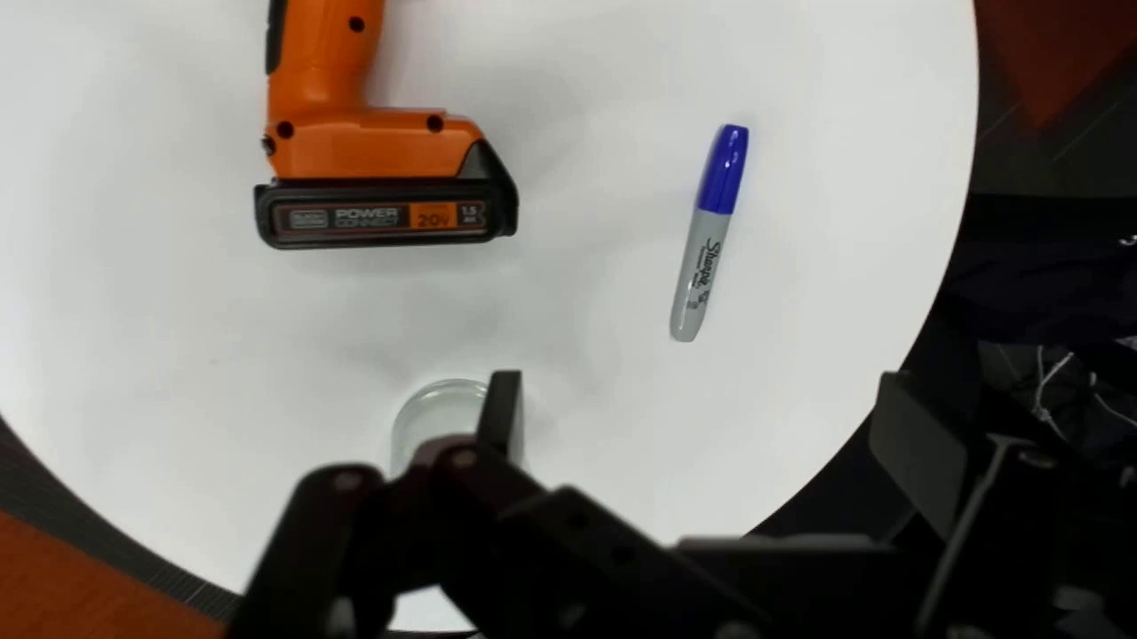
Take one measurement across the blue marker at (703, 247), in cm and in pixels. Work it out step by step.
Physical span ≈ 13.4 cm
Edges: (679, 340), (736, 126)
Span in pixels = √((736 - 679)² + (340 - 126)²) = 221 px
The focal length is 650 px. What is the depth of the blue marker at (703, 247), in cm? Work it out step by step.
Depth = focal length × physical span / span in pixels = 650 × 13.4 / 221 = 39.4 cm
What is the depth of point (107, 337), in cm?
34.4
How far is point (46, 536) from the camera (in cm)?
113.7
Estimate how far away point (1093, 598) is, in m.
0.12
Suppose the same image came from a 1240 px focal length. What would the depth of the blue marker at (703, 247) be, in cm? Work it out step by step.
Depth = focal length × physical span / span in pixels = 1240 × 13.4 / 221 = 75.2 cm
